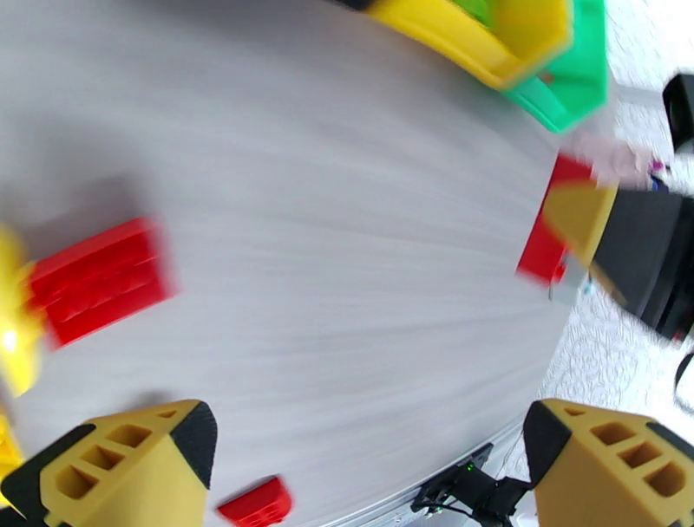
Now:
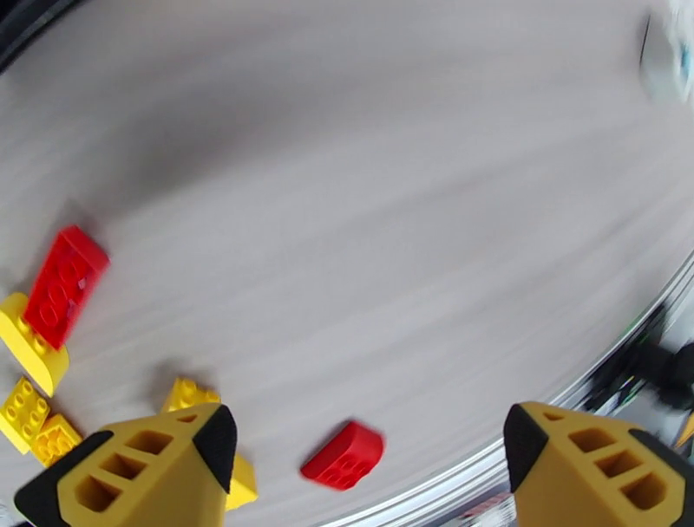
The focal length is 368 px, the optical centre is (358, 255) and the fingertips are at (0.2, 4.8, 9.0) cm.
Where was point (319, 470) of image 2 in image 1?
[241, 514]
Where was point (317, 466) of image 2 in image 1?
[236, 509]
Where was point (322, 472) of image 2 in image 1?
[245, 516]
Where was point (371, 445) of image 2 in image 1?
[286, 499]
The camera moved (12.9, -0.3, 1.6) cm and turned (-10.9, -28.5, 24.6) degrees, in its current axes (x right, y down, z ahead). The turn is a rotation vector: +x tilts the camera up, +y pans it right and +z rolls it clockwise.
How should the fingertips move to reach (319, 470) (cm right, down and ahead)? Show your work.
In image 1: (241, 514)
Lens distortion: small
Without the rotation = (241, 514) rotated by (10.9, 28.5, -24.6) degrees = (522, 413)
Disparity in x = 522 − 319 = 203 px
Pixels from centre = 522 − 358 = 164 px
Depth = (focal length × move right − pixels from centre × move ahead) / disparity = (368 × 12.9 − 164 × 1.6) / 203 = (4747.2 − 262.4) / 203 = 4484.8 / 203 = 22.1 cm
Right of the camera ≈ -2.8 cm
Down from the camera ≈ 15.1 cm
Offset = (right, down, depth) − fingertips = (-2.8, 15.1, 22.1) − (0.2, 4.8, 9.0) = (-3.0, 10.3, 13.1) cm
Would the fingertips close on that exact spot? no
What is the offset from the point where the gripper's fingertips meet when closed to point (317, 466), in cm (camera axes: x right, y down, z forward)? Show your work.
In image 1: (236, 509)
Lens distortion: small
Without the rotation = (236, 509) rotated by (10.9, 28.5, -24.6) degrees = (516, 410)
Disparity in x = 516 − 317 = 199 px
Pixels from centre = 516 − 358 = 158 px
Depth = (focal length × move right − pixels from centre × move ahead) / disparity = (368 × 12.9 − 158 × 1.6) / 199 = (4747.2 − 252.8) / 199 = 4494.4 / 199 = 22.6 cm
Right of the camera ≈ -3.0 cm
Down from the camera ≈ 15.1 cm
Offset = (right, down, depth) − fingertips = (-3.0, 15.1, 22.6) − (0.2, 4.8, 9.0) = (-3.2, 10.3, 13.6) cm
Would the fingertips close on that exact spot? no
